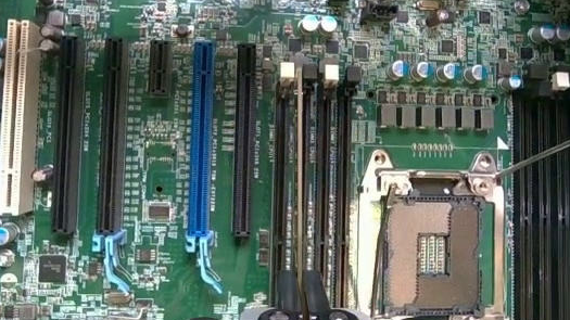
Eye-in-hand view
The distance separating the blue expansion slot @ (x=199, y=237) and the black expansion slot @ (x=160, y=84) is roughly 7 cm.
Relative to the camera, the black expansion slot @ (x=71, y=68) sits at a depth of 20 cm.
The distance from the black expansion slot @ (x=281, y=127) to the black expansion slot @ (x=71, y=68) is 10 cm.
